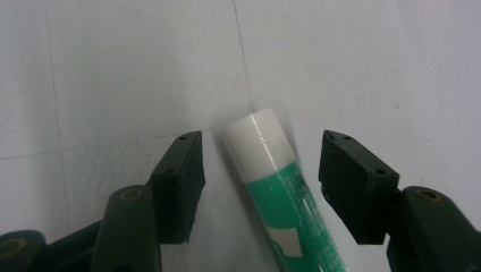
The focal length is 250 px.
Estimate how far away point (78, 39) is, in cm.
12.0
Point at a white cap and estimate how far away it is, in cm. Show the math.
Pixel: (259, 145)
Opposite edges: (244, 118), (272, 174)
Size in the image = sqrt((272 - 244)^2 + (174 - 118)^2) = 63 px
Real size: about 2.6 cm
Distance = focal length * real size / size in the image = 250 * 2.6 / 63 = 10.3 cm
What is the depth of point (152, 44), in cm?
12.5
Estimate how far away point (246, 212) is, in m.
0.123
